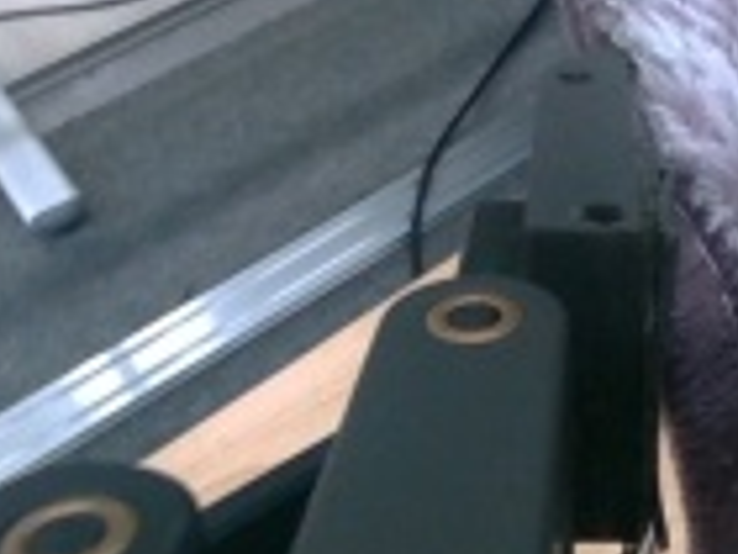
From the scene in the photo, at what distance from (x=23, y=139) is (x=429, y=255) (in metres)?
0.569

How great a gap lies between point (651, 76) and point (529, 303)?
0.033m

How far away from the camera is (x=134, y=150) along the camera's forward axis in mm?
1604

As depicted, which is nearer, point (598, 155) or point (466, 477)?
point (466, 477)

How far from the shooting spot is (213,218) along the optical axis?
4.899ft

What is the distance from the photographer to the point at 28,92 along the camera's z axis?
5.662ft

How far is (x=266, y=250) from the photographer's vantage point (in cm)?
144.2

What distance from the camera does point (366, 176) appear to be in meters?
1.505

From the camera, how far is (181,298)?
55.57 inches

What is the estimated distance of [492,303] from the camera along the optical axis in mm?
76

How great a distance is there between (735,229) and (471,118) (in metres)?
1.470

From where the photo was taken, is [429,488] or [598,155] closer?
[429,488]

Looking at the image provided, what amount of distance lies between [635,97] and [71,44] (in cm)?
178.0

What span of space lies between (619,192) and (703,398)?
0.022 m

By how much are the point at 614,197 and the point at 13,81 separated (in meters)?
1.759

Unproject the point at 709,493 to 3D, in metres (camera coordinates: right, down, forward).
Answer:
(0.029, 0.019, 0.096)

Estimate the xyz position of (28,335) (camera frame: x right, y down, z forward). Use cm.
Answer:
(-36.9, 6.0, 141.4)

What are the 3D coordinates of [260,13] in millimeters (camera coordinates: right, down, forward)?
(-157, -401, 1777)

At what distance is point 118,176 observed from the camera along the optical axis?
5.170ft

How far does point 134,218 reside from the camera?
1515 millimetres
